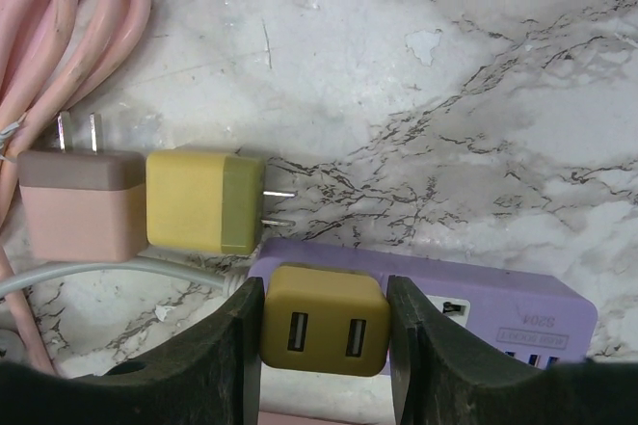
[request] Answer with one object name: which is farther from the gripper's fingertips, the yellow adapter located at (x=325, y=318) or the purple power strip?
[reply] purple power strip
[request] Should the gripper move to the right or to the left in order to pull away from the plug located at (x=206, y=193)?
[reply] right
[request] Relative to the photo, should the plug be pushed down or up so it arrives at the yellow adapter?
[reply] down
[request] Say the robot moves its gripper 7.3 centimetres forward in the direction it's pointing. Would the fingertips end up past where they'd be level with the plug? Yes or no?
[reply] yes
